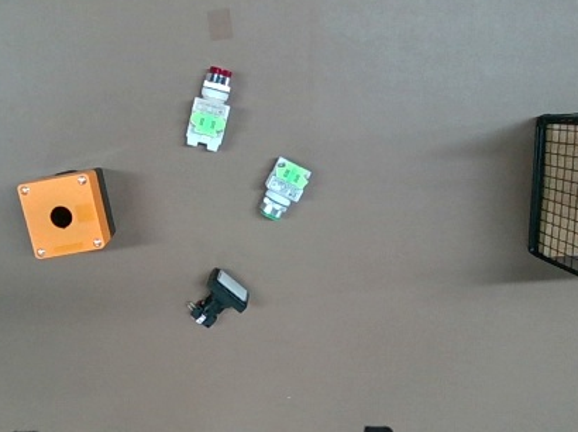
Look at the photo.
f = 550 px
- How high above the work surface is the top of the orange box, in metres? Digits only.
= 0.064
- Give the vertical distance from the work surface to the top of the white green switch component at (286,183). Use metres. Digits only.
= 0.027
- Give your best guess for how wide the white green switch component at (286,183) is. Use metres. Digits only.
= 0.040
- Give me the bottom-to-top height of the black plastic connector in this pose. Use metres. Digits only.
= 0.034
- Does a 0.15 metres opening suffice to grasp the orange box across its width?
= Yes
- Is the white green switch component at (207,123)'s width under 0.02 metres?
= No
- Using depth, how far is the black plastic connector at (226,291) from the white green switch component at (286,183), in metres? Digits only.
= 0.133
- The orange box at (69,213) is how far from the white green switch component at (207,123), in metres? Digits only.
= 0.167
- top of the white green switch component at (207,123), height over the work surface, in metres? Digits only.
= 0.026
